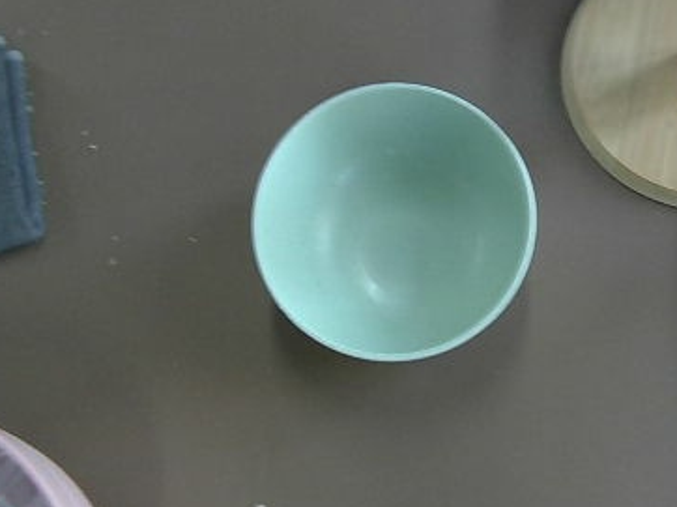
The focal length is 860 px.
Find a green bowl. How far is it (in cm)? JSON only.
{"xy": [393, 219], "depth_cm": 45.6}
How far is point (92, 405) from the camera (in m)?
0.460
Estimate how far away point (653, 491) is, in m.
0.424
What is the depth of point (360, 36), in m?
0.487
